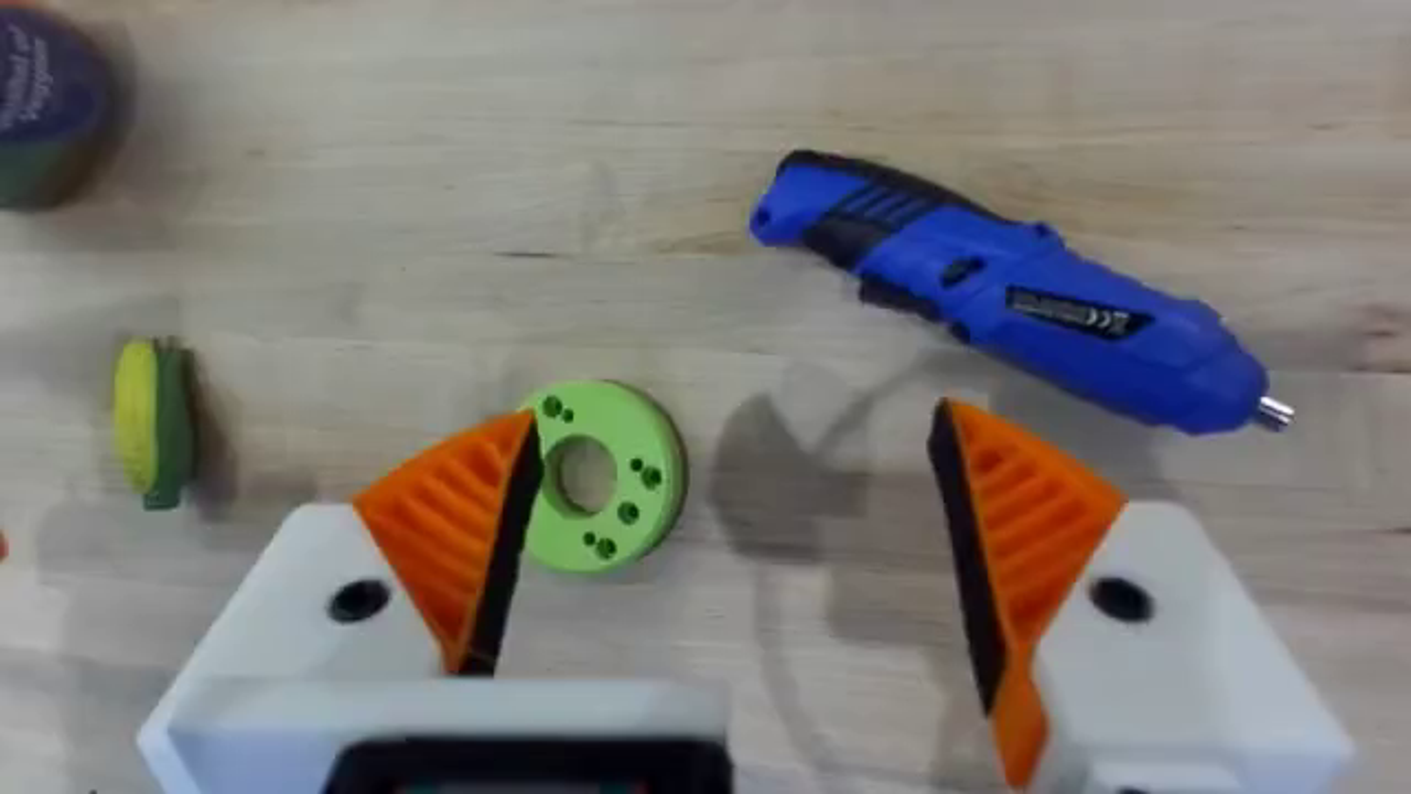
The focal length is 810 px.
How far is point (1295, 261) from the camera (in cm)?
32.1
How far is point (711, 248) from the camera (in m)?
0.379
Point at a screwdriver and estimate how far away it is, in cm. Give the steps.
Position in the image: (1004, 290)
Endpoints: (775, 179), (1287, 415)
Span in pixels = sqrt((1287 - 775)^2 + (415 - 179)^2) = 564 px
Actual span: about 22.1 cm
Depth = focal length * actual span / span in pixels = 810 * 22.1 / 564 = 31.7 cm
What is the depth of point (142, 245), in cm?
46.1
